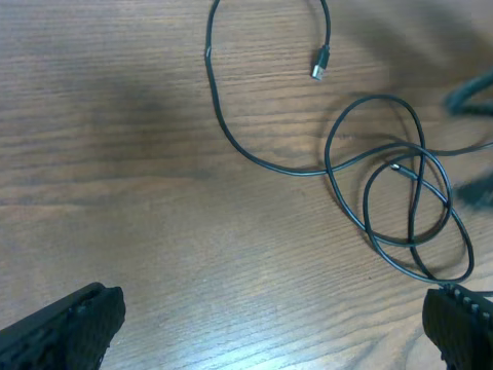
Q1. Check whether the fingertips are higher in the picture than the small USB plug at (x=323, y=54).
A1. no

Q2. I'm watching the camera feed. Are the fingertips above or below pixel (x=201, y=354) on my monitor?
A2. above

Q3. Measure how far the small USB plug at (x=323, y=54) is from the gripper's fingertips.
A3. 0.313 metres

